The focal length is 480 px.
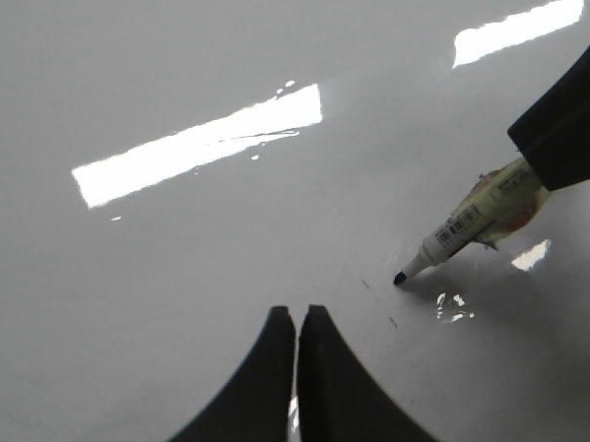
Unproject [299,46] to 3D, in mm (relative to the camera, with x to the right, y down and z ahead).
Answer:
(3, -102, 280)

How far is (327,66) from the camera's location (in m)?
0.28

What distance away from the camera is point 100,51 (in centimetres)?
24.9

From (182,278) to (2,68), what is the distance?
0.443ft

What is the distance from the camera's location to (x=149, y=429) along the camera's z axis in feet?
0.63

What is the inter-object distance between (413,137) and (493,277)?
0.287 feet

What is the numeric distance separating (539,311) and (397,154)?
0.359 feet

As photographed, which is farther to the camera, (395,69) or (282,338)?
(395,69)

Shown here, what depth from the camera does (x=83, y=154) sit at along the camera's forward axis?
0.23 metres

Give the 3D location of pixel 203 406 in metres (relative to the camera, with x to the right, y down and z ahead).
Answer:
(-0.037, 0.074, 0.199)

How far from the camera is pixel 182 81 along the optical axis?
0.25 meters

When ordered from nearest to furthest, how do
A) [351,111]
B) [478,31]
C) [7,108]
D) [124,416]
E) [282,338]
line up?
[282,338] → [124,416] → [7,108] → [351,111] → [478,31]

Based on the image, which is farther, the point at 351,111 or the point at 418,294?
the point at 351,111

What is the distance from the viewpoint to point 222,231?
0.748ft

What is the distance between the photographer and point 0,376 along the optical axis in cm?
18.7

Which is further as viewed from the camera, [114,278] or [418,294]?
[418,294]

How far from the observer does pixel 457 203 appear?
0.27 meters

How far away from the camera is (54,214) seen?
8.40 inches

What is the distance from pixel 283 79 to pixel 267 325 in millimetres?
196

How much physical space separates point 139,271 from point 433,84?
203 mm

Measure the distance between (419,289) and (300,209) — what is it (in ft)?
0.23

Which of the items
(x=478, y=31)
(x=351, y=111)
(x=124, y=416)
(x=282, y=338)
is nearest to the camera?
(x=282, y=338)

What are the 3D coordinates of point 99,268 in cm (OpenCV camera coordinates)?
(-8.3, 2.0, 20.9)
